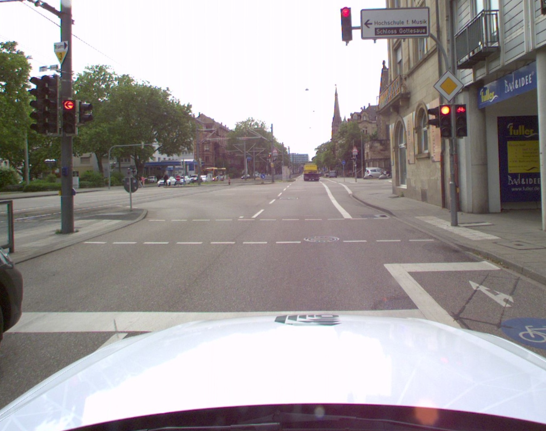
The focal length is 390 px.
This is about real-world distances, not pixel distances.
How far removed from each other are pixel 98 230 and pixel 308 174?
50254mm

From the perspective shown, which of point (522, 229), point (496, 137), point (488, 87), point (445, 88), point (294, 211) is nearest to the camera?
point (522, 229)

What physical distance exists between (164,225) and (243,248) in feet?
14.2

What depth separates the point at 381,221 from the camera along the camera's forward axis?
11.1 meters

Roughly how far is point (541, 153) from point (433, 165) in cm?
612

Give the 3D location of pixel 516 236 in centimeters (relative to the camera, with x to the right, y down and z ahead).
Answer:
(493, 42, 770)

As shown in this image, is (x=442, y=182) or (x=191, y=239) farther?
(x=442, y=182)

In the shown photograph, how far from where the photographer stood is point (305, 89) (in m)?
35.9

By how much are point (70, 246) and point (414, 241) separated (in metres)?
6.87

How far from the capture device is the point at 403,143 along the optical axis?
63.1 ft

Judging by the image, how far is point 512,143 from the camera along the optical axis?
1156 cm

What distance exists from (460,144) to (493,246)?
20.5 ft

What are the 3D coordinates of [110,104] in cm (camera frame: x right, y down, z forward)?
(-2829, -1933, 6911)

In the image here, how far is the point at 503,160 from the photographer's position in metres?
11.6

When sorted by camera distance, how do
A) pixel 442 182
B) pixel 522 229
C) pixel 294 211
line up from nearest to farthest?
pixel 522 229 → pixel 442 182 → pixel 294 211

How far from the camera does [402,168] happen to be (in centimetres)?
2043

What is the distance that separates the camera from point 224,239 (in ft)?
28.9

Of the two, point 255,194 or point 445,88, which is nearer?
point 445,88

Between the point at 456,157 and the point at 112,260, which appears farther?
the point at 456,157

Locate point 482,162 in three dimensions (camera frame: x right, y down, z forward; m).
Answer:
(6.43, -1.61, 11.46)

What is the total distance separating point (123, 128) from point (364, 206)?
60.4 metres

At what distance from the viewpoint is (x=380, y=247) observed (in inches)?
293

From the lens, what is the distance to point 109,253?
756cm
